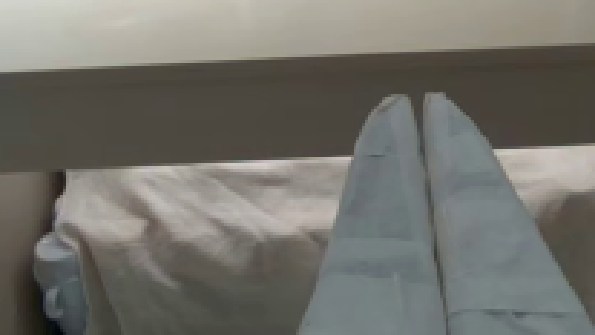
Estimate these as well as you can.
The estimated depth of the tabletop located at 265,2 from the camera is 0.62 meters.
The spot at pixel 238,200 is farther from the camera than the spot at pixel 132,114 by 0.31 meters.
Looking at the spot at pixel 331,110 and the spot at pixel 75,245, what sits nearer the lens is the spot at pixel 331,110.
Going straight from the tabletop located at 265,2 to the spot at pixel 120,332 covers 0.48 meters.
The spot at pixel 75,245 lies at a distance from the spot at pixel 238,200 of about 0.20 meters.
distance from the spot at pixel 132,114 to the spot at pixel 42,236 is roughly 0.42 meters
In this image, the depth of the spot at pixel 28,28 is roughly 0.62 meters.
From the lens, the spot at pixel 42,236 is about 0.94 meters away.
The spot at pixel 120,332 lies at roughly 0.90 meters from the camera.
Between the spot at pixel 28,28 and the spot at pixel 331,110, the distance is 0.27 meters.
